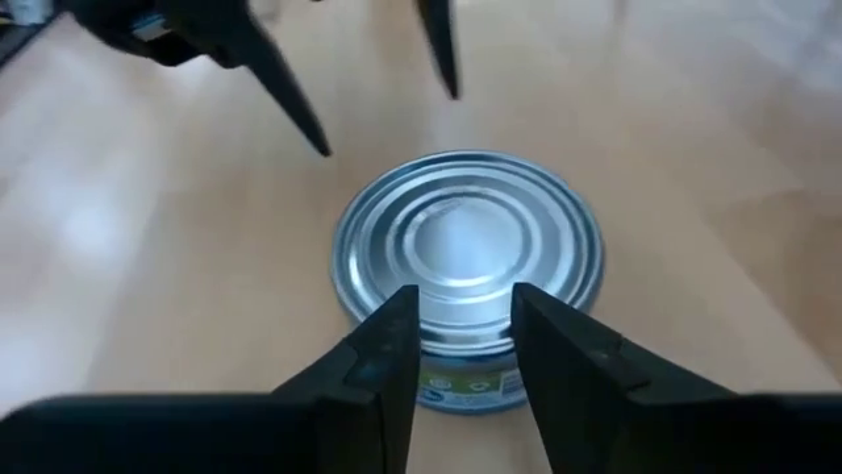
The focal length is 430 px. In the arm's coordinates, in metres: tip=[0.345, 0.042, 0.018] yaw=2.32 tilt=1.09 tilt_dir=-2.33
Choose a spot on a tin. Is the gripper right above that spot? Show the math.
Tin: pixel (467, 257)
Going straight down, the gripper lands at: (464, 329)
Gap right in the image ≈ 0.003 m
Gap up in the image ≈ 0.023 m
Image right, in the arm's axes = (cos(yaw), sin(yaw)) = (cos(2.32), sin(2.32)) = (-0.681, 0.732)
Image up, in the arm's axes = (-sin(yaw), cos(yaw)) = (-0.732, -0.681)
Move = gap right × image right + gap up × image up = 0.003 × (-0.681, 0.732) + 0.023 × (-0.732, -0.681) = (-0.019, -0.013) m
Target = tip + move = (0.345, 0.042) + (-0.019, -0.013) = (0.326, 0.029) m
Length of the move = √((-0.019)² + (-0.013)²) = 0.023 m
Lined up (within 0.02 m)? 0.023 ≥ 0.02, so no
